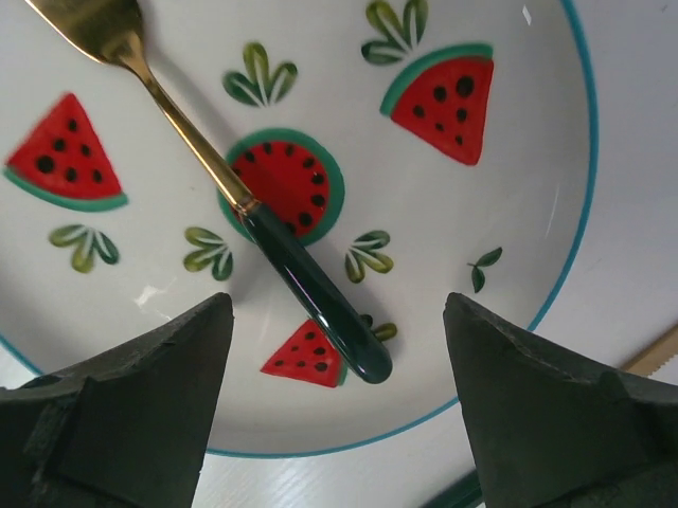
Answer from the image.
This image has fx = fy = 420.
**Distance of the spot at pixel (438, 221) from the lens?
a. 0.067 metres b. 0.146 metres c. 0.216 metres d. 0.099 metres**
b

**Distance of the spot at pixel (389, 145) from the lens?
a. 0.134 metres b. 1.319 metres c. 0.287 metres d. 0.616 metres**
a

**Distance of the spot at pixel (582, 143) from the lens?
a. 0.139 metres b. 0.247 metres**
a

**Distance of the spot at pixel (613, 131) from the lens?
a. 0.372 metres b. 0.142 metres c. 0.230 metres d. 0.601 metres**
b

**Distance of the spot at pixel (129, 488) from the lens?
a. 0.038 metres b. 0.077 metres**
b

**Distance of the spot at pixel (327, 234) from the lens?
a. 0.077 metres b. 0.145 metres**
b

